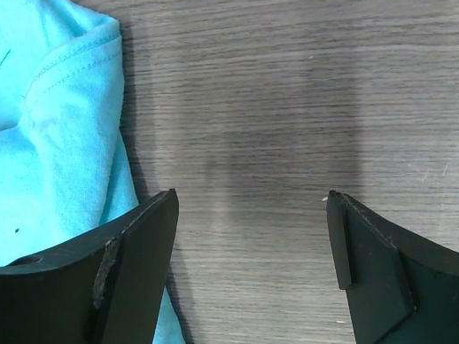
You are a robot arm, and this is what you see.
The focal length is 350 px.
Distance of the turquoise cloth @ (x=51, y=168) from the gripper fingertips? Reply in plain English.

approx 3.7 inches

